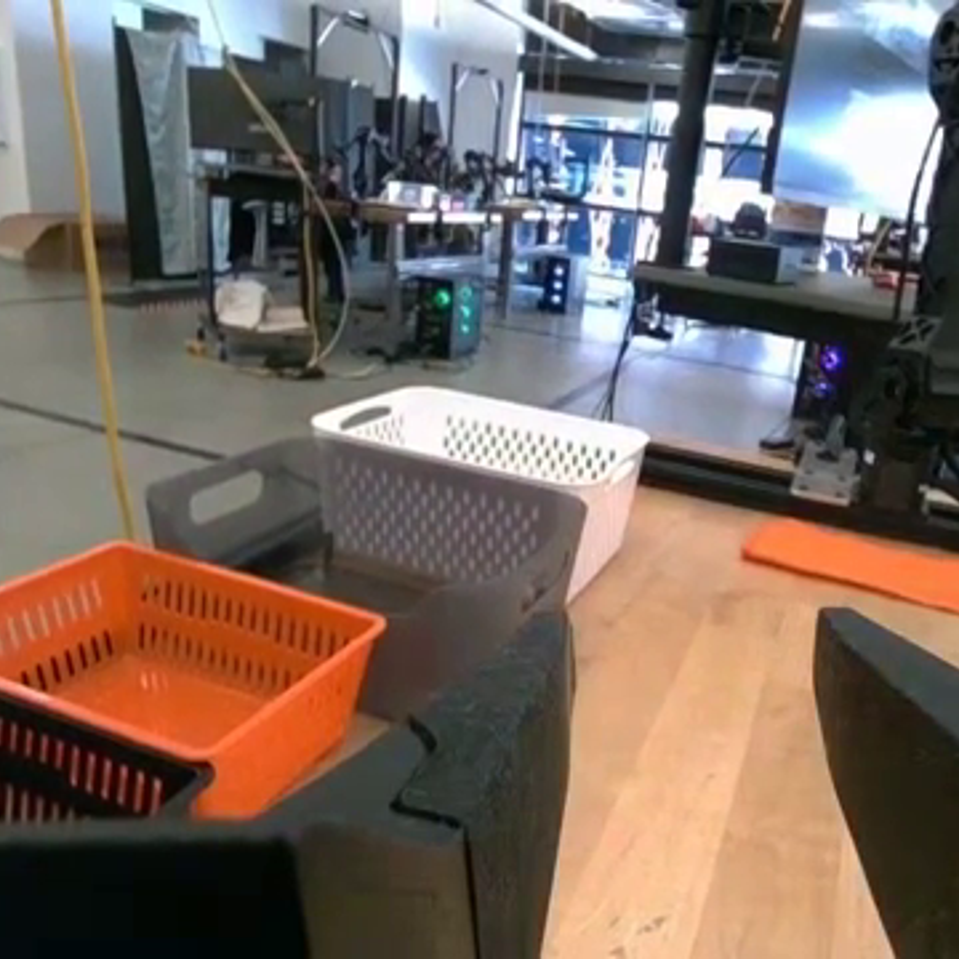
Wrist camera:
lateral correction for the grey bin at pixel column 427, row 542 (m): left 0.122
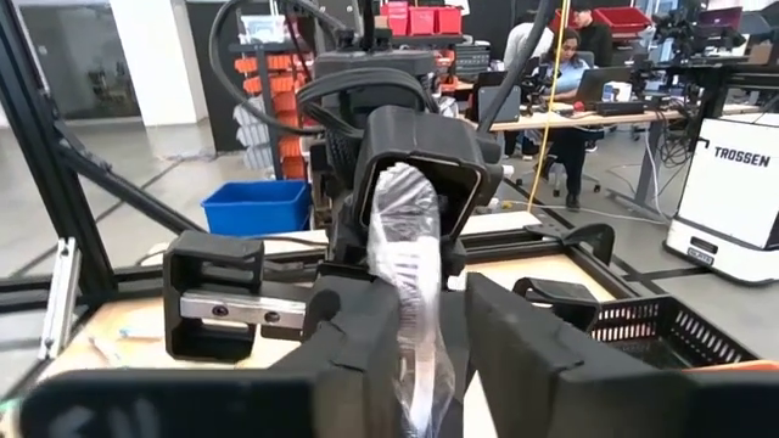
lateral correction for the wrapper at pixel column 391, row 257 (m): left 0.011
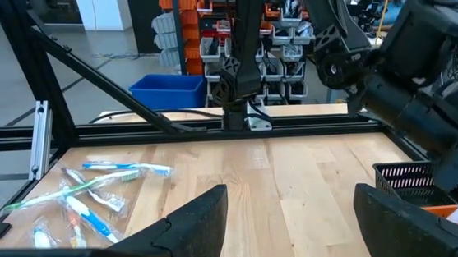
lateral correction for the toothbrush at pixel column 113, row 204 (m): left 0.255
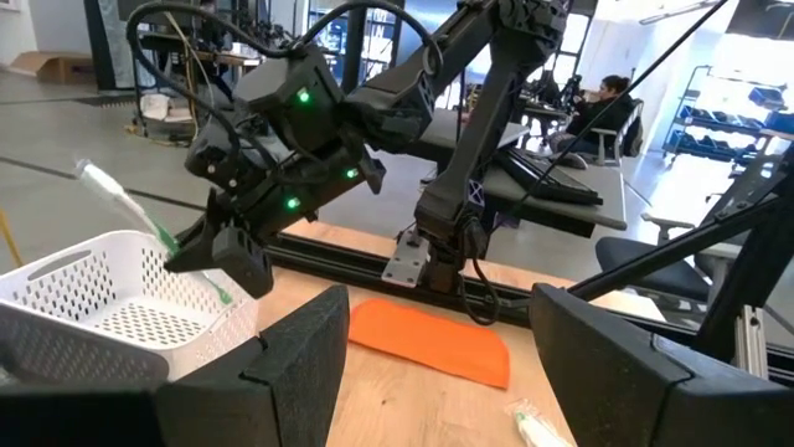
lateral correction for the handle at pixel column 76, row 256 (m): left 0.340
